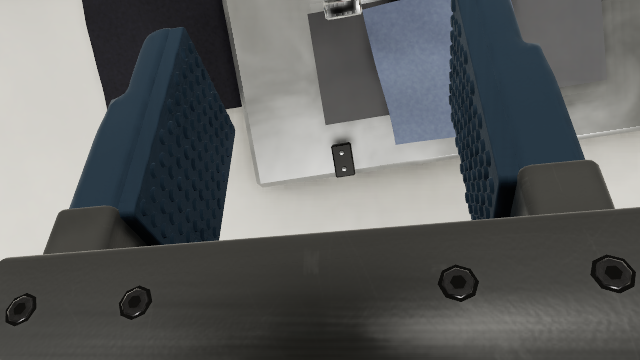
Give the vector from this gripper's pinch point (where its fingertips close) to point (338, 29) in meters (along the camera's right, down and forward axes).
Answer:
(0.011, -0.079, 0.232)

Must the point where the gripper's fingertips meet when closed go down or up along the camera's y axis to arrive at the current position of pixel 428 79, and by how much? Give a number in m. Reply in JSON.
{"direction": "up", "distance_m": 0.043}

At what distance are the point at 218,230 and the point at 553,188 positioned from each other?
0.260 feet

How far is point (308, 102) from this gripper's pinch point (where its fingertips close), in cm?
24.5

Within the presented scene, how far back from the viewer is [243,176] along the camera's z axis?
416 millimetres

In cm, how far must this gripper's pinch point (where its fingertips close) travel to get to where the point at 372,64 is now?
24.3

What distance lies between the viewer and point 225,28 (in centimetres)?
39.4

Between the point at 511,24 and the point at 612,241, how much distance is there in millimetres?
52

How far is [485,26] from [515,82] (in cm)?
1.6

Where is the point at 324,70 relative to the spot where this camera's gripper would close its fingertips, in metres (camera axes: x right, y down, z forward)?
(0.001, -0.051, 0.238)

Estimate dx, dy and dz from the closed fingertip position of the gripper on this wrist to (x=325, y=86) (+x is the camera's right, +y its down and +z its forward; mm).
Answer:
(2, -40, 240)

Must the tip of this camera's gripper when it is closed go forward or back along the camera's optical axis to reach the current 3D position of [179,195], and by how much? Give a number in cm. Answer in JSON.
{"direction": "back", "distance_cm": 2.1}

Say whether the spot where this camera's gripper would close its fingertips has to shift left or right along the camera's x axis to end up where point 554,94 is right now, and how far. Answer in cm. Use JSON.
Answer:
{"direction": "right", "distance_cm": 3.7}

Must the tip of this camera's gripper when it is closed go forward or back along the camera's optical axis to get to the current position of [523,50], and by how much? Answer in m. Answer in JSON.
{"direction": "back", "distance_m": 0.036}

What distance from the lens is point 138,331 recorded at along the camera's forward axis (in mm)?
67

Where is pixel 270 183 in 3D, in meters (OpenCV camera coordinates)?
(-0.038, 0.003, 0.385)

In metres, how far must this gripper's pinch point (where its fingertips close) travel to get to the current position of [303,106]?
0.246

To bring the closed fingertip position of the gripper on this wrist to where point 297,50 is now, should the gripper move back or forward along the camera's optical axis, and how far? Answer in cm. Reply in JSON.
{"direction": "forward", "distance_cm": 23.7}

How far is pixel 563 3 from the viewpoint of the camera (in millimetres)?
347

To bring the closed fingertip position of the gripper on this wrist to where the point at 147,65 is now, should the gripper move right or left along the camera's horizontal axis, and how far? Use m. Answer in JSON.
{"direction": "left", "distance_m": 0.040}
